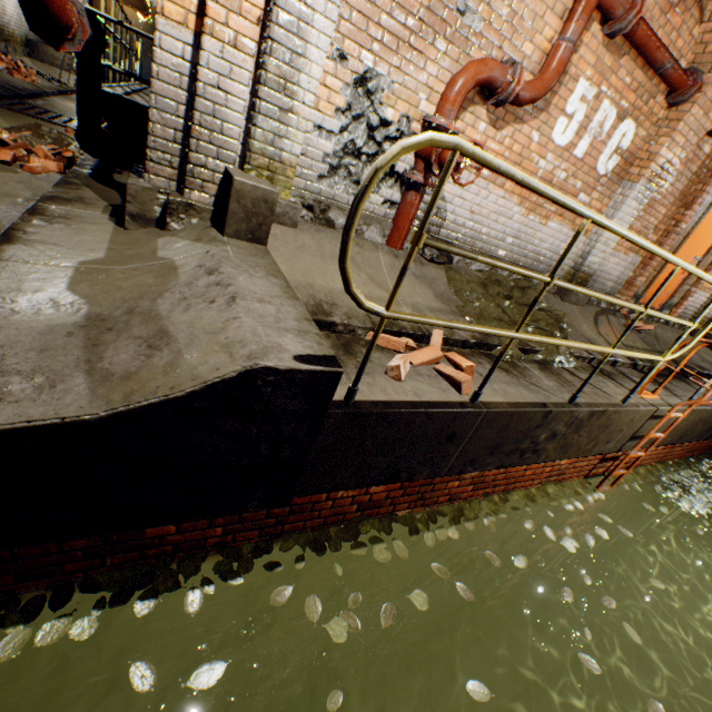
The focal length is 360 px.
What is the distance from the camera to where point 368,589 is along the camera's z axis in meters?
3.72

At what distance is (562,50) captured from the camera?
344cm

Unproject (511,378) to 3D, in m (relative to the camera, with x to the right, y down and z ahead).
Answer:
(1.37, 0.20, 3.13)

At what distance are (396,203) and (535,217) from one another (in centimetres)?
216

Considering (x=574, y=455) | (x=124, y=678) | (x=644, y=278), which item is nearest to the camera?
(x=124, y=678)

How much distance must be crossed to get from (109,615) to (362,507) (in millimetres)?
1704

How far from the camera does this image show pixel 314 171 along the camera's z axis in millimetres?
3336

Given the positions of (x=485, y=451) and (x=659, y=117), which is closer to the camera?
(x=485, y=451)

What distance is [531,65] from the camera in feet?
11.7

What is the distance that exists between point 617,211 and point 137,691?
760 centimetres

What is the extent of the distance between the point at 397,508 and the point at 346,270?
2205mm

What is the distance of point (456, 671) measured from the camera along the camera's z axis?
533cm

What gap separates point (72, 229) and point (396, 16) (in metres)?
3.10

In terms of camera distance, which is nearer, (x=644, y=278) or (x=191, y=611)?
(x=191, y=611)

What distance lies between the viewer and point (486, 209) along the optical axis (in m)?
4.36

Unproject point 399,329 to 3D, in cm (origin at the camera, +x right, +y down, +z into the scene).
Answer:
(36, -21, 290)

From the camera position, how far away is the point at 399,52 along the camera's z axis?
3.07 m

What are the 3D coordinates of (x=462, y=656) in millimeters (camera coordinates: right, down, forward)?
(1636, 4633, 5480)

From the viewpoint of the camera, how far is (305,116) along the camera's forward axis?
289 cm

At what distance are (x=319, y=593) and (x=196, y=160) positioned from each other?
3.89 meters

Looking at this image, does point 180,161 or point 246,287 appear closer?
point 246,287

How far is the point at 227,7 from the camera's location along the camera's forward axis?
2434mm

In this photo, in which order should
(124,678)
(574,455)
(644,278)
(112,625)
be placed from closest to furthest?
1. (112,625)
2. (124,678)
3. (574,455)
4. (644,278)
